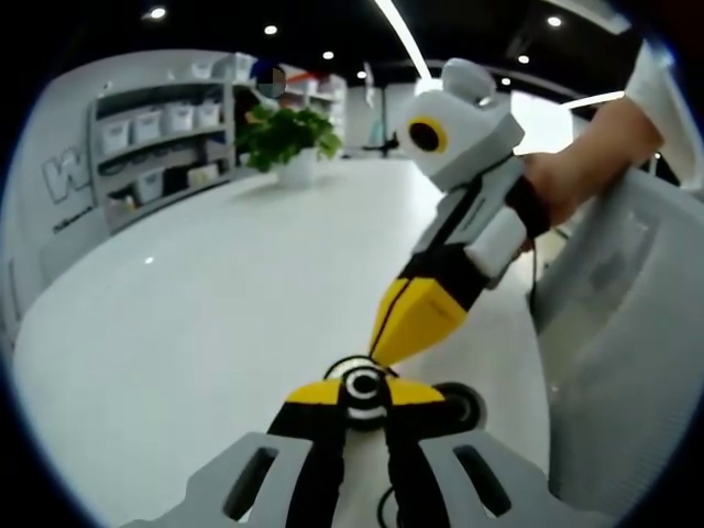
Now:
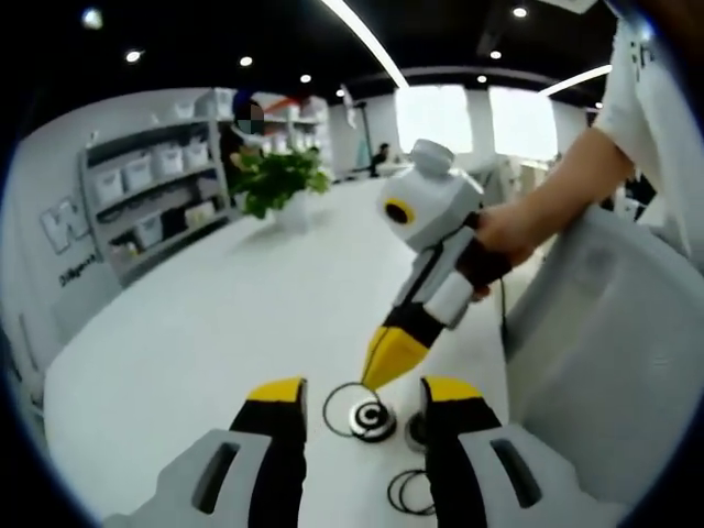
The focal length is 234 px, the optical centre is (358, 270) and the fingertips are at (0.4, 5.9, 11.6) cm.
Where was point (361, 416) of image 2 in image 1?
[349, 385]
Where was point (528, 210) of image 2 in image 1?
[573, 158]
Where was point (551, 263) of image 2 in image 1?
[588, 229]
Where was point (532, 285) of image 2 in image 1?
[567, 252]
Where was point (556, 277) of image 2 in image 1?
[594, 244]
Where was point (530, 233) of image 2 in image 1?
[575, 184]
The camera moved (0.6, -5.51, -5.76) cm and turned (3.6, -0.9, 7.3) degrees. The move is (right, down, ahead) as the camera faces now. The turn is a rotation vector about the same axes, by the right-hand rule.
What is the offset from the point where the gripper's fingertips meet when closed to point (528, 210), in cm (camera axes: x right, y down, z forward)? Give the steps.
In image 1: (573, 158)
Lens distortion: too large to triangulate
Depth ≈ 17.1 cm
Right of the camera ≈ 15.8 cm
Down from the camera ≈ -5.6 cm
From the fingertips = (right, down, depth) - fingertips = (15.8, -5.6, 17.1) - (0.4, 5.9, 11.6) = (15.4, -11.5, 5.5) cm
Would the fingertips close on that exact spot? no
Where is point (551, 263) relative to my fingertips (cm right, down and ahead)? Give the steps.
In image 1: (588, 229)
Lens distortion: too large to triangulate
Depth ≈ 20.5 cm
Right of the camera ≈ 22.5 cm
Down from the camera ≈ -0.8 cm
From the fingertips = (right, down, depth) - fingertips = (22.5, -0.8, 20.5) - (0.4, 5.9, 11.6) = (22.1, -6.7, 8.9) cm
Would the fingertips close on that exact spot? no
